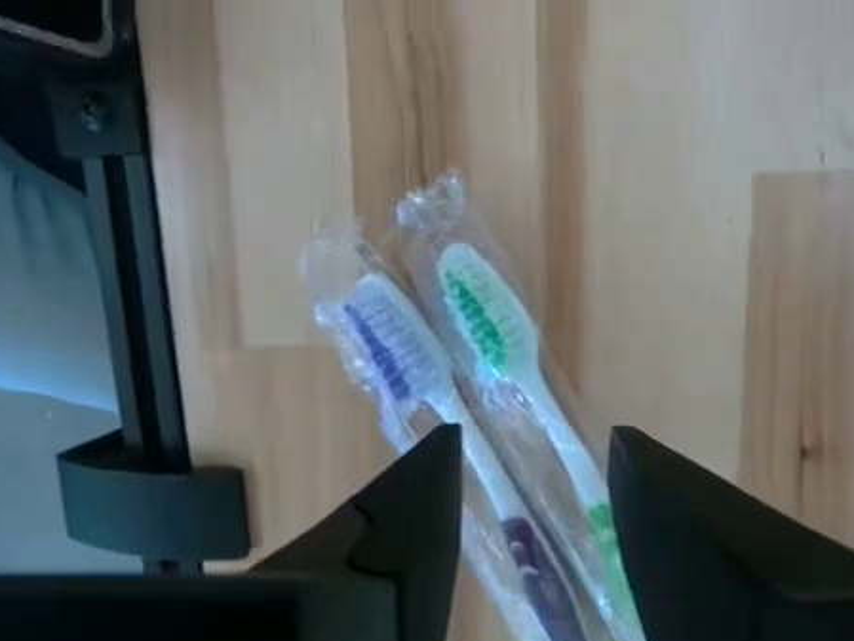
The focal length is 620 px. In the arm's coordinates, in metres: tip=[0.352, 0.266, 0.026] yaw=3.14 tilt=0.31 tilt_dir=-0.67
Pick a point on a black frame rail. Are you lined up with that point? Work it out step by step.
Black frame rail: pixel (135, 324)
Going straight down, the gripper lands at: (557, 403)
Error right in the picture ≈ -0.113 m
Error up in the picture ≈ 0.014 m
Picture right, in the arm's axes = (cos(yaw), sin(yaw)) = (cos(3.14), sin(3.14)) = (-1.000, 0.002)
Picture up, in the arm's axes = (-sin(yaw), cos(yaw)) = (-0.002, -1.000)
Move = error right × picture right + error up × picture up = -0.113 × (-1.000, 0.002) + 0.014 × (-0.002, -1.000) = (0.113, -0.014) m
Goal = tip + move = (0.352, 0.266) + (0.113, -0.014) = (0.465, 0.252) m
Length of the move = √(0.113² + (-0.014)²) = 0.114 m
Lined up (within 0.02 m)? 0.114 ≥ 0.02, so no
